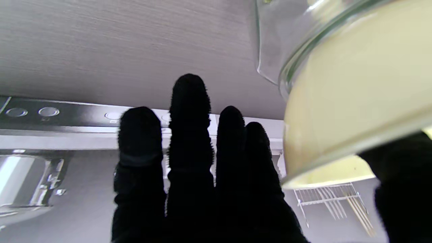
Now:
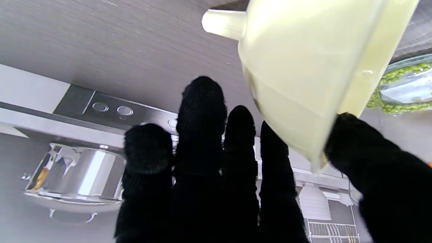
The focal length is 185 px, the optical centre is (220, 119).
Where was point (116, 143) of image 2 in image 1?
[37, 145]
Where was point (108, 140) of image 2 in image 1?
[26, 144]
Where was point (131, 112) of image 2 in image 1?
[57, 111]
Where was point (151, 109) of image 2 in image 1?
[83, 105]
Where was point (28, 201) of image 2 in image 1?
out of view
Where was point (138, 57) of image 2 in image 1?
[2, 10]
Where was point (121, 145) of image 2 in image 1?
[43, 146]
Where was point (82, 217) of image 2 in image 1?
out of view
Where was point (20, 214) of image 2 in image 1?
out of view
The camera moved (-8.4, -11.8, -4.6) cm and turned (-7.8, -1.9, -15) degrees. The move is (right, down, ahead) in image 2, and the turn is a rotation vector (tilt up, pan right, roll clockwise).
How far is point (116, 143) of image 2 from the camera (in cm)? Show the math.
Match in image 1: (37, 145)
Lens distortion: small
With the camera's turn undone = (37, 145) rotated by (7.8, 1.9, 15) degrees = (50, 73)
Parallax in y = 73 - 143 = -70 px
Pixels from centre = 73 - 119 = -46 px
Depth = (focal length * move down - pixels from centre * move ahead) / parallax = (185 * (-11.8) - (-46) * (-4.6)) / (-70) = (-2183 - 211.6) / (-70) = -2394.6 / (-70) = 34.2 cm
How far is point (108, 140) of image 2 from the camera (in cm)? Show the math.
Match in image 1: (26, 144)
Lens distortion: small
With the camera's turn undone = (26, 144) rotated by (7.8, 1.9, 15) degrees = (40, 70)
Parallax in y = 70 - 140 = -70 px
Pixels from centre = 70 - 119 = -49 px
Depth = (focal length * move down - pixels from centre * move ahead) / parallax = (185 * (-11.8) - (-49) * (-4.6)) / (-70) = (-2183 - 225.4) / (-70) = -2408.4 / (-70) = 34.4 cm
